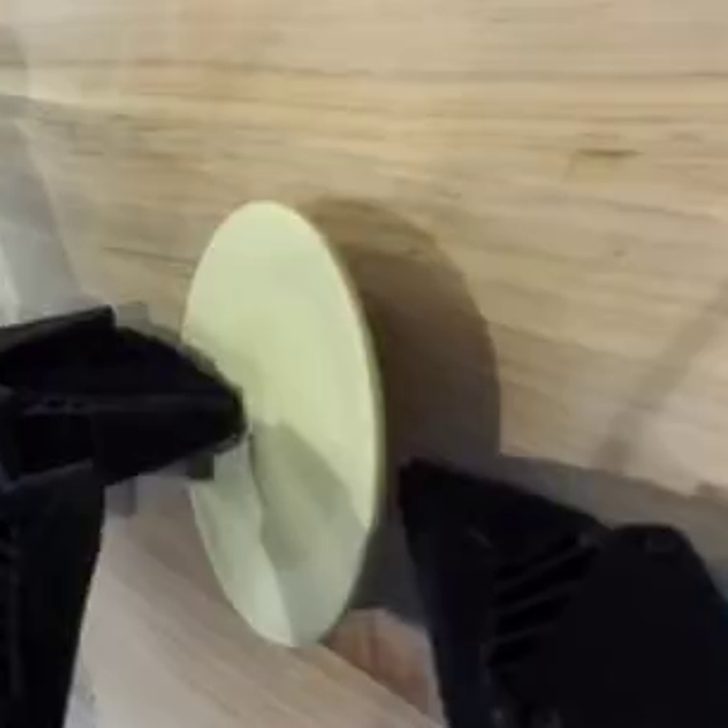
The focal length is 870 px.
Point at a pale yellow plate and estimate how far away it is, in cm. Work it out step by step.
Location: (289, 498)
Edges: (272, 202), (298, 644)
Apparent span = √((298 - 272)² + (644 - 202)²) = 443 px
Real span ≈ 11.0 cm
Distance = focal length × real span / apparent span = 870 × 11.0 / 443 = 21.6 cm
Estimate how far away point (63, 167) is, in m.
0.32
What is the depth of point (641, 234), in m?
0.18
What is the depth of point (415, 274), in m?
0.22
